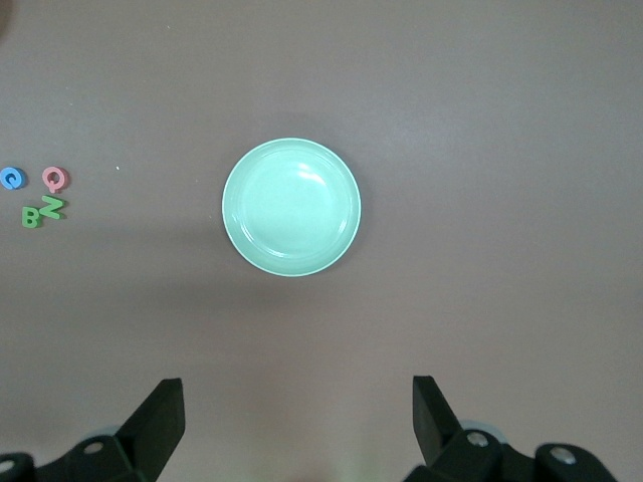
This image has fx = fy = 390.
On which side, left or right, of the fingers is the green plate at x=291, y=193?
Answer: Left
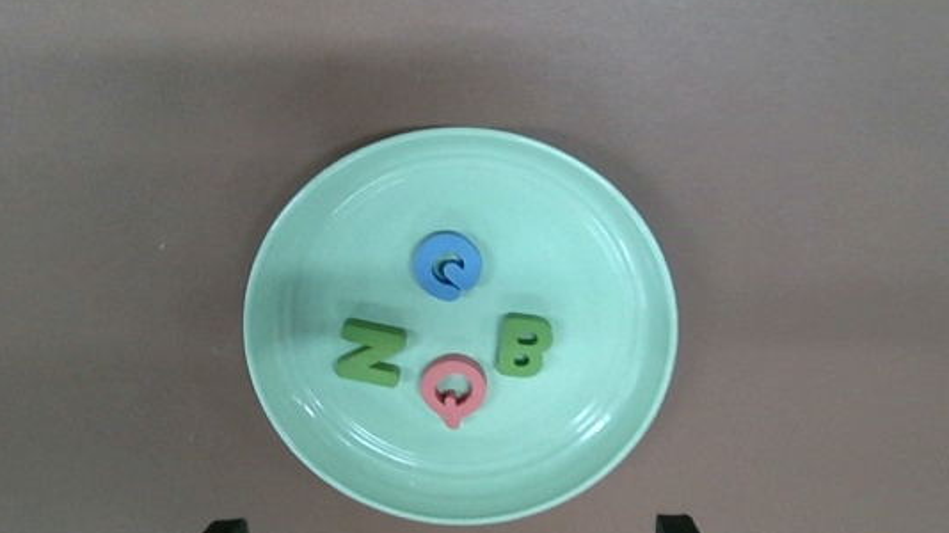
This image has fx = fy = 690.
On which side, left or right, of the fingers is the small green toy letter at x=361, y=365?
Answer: Left
